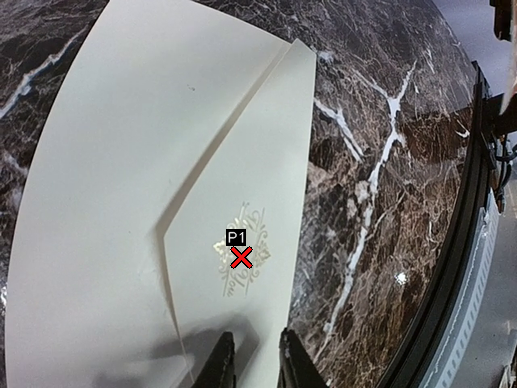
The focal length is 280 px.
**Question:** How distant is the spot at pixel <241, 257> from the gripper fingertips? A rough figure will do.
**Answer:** 0.03 meters

